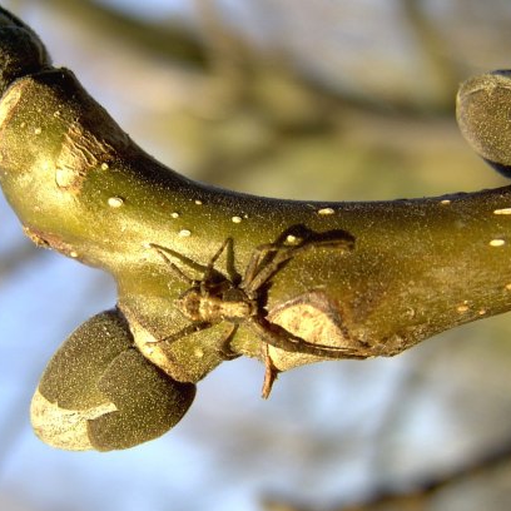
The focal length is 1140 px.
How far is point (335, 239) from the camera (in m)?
0.070
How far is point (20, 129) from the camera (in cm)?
7.3
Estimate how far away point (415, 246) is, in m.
0.070
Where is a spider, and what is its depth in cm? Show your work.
Location: (249, 294)
Endpoints: (177, 302), (352, 247)
Size in pixels = √((352 - 177)² + (302 - 247)²) = 183 px
Actual size ≈ 1.2 cm
Depth = focal length · actual size / size in pixels = 1140 · 1.2 / 183 = 7.5 cm
